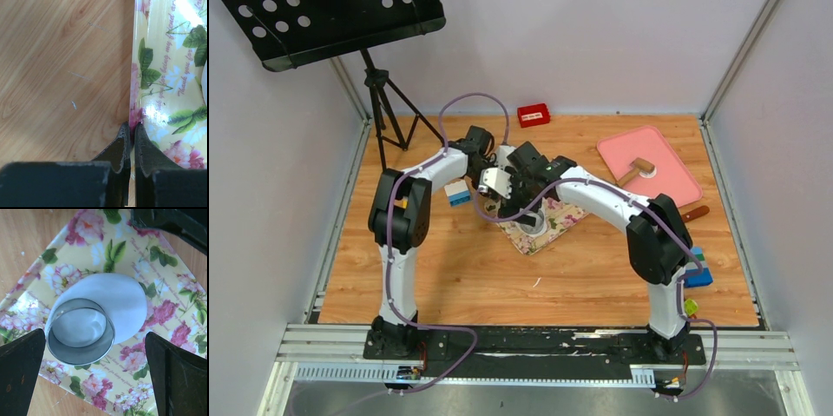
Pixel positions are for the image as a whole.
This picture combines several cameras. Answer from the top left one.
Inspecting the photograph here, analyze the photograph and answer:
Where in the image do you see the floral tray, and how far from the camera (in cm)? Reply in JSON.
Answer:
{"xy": [164, 86], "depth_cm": 13.5}

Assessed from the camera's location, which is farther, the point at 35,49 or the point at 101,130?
the point at 101,130

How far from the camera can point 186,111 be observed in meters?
0.14

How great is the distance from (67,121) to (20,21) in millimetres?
73

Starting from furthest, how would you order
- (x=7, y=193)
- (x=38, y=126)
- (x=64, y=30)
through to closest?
(x=38, y=126) → (x=64, y=30) → (x=7, y=193)

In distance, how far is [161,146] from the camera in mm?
155

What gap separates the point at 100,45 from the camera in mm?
129

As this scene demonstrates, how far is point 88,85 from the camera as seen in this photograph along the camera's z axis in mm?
139

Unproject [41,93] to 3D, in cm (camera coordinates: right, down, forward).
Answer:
(-4.3, -0.7, 14.2)

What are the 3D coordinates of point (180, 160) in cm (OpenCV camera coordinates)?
(7.0, 5.2, 16.1)

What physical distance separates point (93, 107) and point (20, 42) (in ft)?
0.21

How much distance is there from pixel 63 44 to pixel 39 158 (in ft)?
0.31

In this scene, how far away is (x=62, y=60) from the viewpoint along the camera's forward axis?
5.24 inches

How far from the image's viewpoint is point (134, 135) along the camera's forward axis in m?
0.12

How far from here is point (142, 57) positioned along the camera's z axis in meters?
0.13

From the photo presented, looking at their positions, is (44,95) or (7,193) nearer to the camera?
(7,193)

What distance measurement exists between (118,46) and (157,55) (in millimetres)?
28

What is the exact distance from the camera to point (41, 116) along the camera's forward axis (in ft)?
0.49
